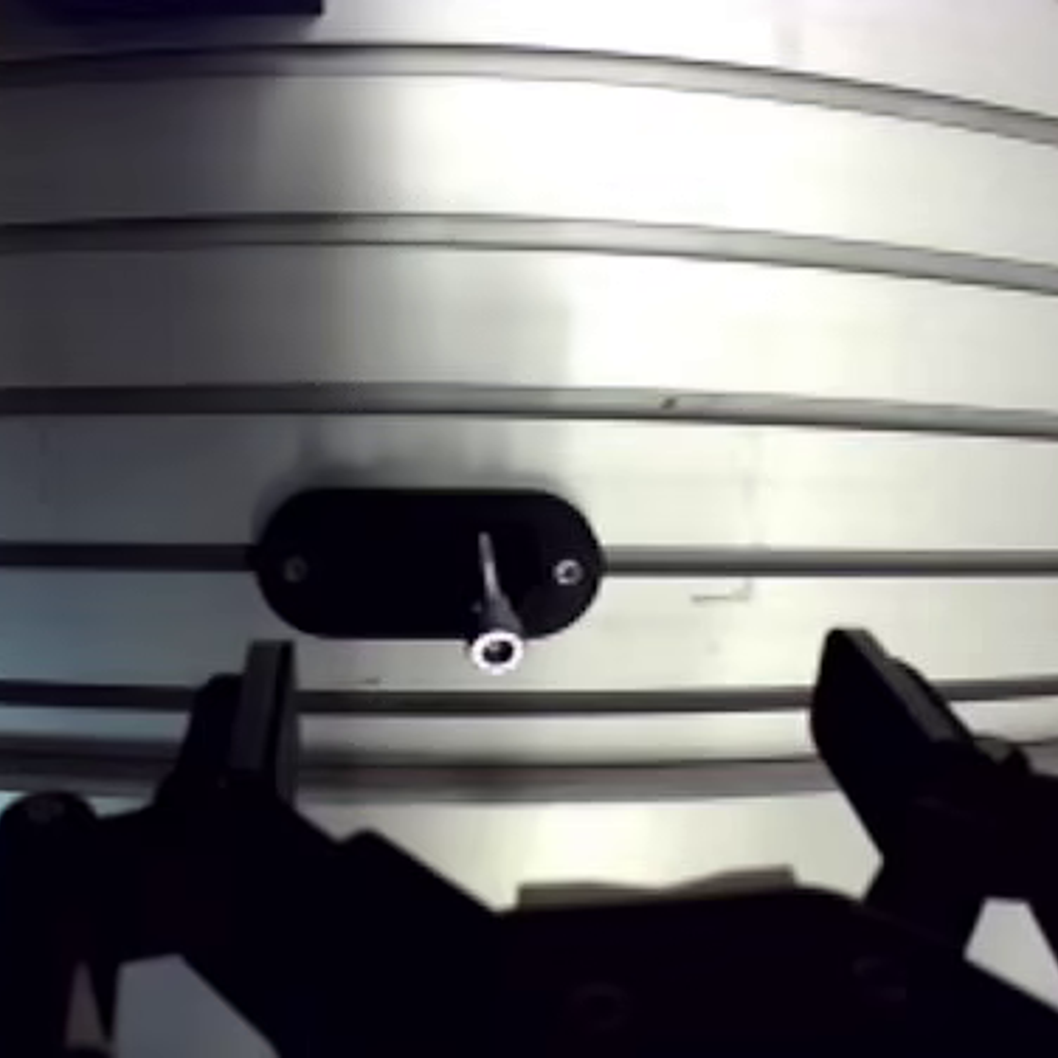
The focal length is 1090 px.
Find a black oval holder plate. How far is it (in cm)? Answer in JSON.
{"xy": [367, 558], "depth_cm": 32.0}
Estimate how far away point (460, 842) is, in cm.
35.7
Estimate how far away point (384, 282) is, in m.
0.30
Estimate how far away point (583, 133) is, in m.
0.29
